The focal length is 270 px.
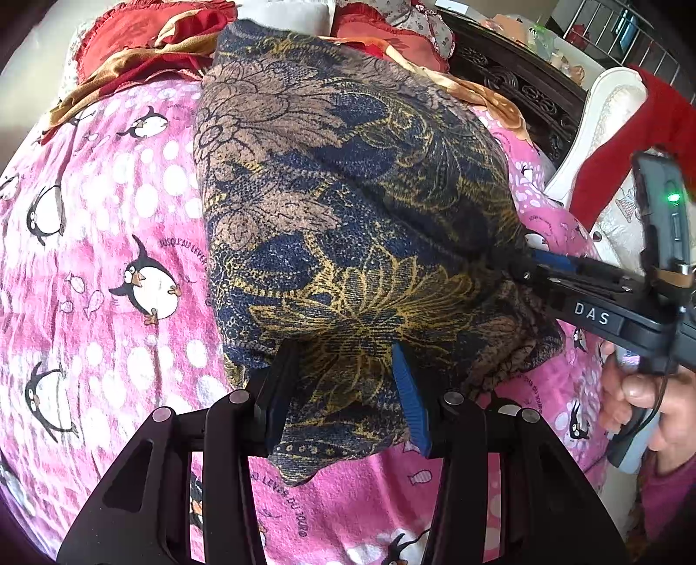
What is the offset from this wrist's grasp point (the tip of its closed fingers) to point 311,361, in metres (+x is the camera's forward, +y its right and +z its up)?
(-0.021, -0.014, 0.002)

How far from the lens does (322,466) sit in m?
0.098

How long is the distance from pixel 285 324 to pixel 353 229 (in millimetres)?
47

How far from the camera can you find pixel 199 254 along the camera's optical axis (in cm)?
14.6

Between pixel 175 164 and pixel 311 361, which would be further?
pixel 175 164

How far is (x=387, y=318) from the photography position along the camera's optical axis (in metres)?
0.116

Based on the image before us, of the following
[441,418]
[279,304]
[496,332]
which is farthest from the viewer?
[496,332]

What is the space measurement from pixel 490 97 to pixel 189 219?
21.07 inches

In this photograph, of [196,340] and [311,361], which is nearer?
[311,361]

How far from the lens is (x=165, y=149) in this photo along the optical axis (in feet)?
0.456

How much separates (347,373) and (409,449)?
71mm

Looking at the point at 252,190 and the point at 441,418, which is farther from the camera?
the point at 252,190

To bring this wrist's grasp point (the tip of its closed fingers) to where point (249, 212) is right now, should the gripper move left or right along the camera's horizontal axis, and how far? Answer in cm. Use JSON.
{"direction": "left", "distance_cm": 4.0}

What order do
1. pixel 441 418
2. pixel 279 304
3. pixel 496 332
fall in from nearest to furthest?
pixel 441 418 → pixel 279 304 → pixel 496 332

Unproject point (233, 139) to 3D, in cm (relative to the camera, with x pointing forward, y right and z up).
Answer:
(11.1, -5.5, 7.2)

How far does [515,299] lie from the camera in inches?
5.26

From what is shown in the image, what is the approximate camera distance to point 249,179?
0.107 m

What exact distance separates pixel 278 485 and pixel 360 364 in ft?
0.263

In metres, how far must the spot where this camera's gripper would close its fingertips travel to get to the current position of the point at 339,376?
0.022

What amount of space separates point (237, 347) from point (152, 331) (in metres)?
0.069

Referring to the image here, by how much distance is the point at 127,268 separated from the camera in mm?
129

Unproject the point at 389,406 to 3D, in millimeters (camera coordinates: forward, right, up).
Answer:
(108, 20, -54)

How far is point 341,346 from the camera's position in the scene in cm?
11.4

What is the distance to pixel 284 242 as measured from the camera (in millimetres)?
103

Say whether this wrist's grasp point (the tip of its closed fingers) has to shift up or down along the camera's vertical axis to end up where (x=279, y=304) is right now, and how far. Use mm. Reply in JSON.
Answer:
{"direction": "up", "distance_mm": 27}

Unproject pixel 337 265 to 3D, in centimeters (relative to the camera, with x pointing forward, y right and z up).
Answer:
(10.4, -0.3, 0.7)
